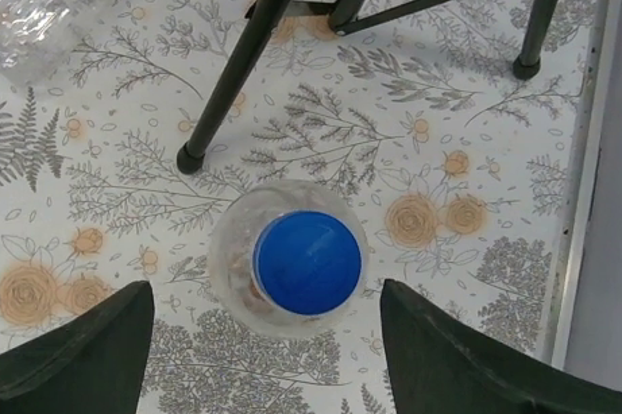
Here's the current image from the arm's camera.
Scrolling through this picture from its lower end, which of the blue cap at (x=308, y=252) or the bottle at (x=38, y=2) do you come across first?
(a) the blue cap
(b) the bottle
a
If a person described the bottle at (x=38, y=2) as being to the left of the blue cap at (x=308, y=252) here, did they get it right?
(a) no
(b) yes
b
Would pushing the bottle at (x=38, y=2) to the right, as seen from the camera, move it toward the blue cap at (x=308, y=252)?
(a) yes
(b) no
a
